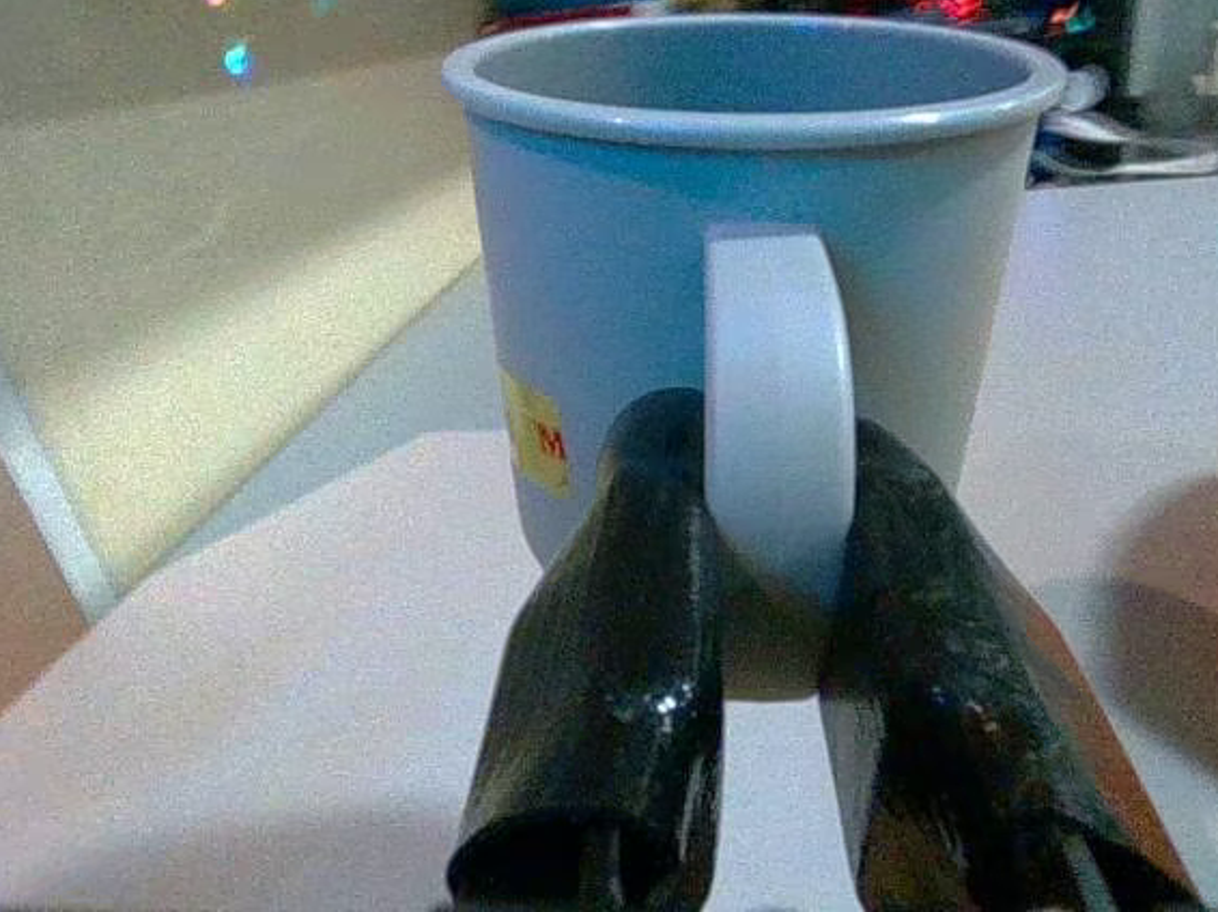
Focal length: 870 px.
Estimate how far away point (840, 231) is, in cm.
9.0
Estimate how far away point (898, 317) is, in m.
0.10
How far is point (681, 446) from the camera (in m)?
0.08
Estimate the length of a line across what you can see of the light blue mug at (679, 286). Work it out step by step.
Real size ≈ 6.9 cm
Opposite edges: (485, 257), (989, 333)
Size in the image = √((989 - 485)² + (333 - 257)²) = 510 px
